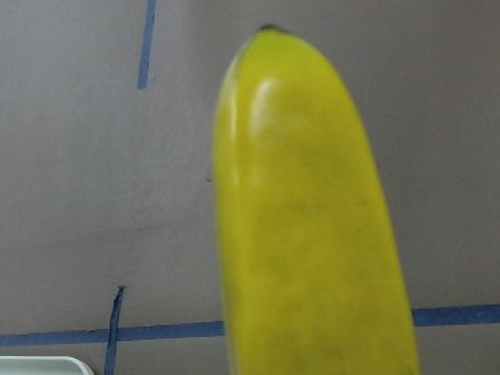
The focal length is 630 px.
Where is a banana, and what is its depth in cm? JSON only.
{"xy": [323, 356], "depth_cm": 11.1}
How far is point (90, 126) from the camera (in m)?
0.54
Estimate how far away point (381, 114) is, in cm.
39.6
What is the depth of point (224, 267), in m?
0.13
